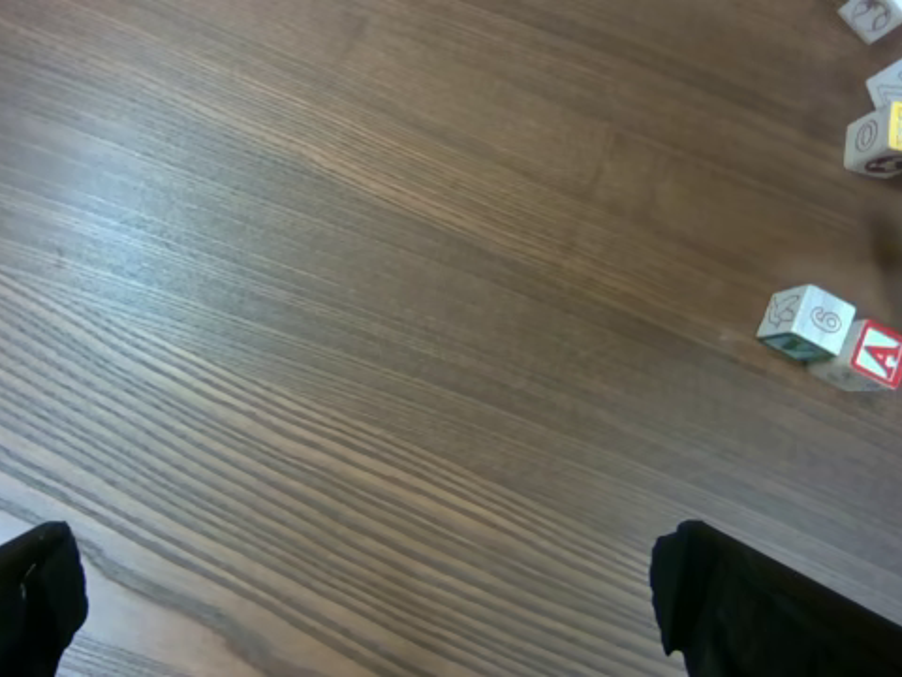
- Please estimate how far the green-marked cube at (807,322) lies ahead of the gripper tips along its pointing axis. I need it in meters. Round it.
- 0.23 m.
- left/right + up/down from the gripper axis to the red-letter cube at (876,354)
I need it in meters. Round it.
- Right by 0.27 m and down by 0.08 m.
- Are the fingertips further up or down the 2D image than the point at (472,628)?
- Up.
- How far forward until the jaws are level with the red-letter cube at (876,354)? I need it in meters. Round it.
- 0.22 m.
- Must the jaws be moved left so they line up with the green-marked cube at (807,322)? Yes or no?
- No.
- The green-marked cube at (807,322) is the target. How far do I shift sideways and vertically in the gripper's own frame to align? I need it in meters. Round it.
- Right by 0.23 m and down by 0.06 m.
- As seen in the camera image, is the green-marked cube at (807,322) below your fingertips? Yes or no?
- No.
